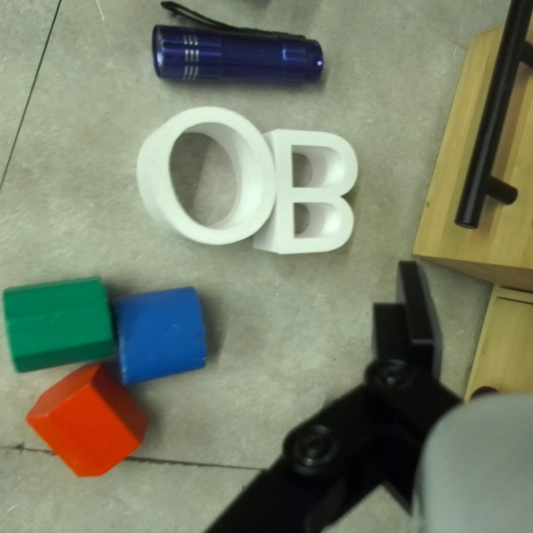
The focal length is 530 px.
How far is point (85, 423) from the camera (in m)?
0.240
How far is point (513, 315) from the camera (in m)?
0.374
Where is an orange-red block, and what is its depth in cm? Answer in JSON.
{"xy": [86, 417], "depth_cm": 24.0}
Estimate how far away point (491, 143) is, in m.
0.273
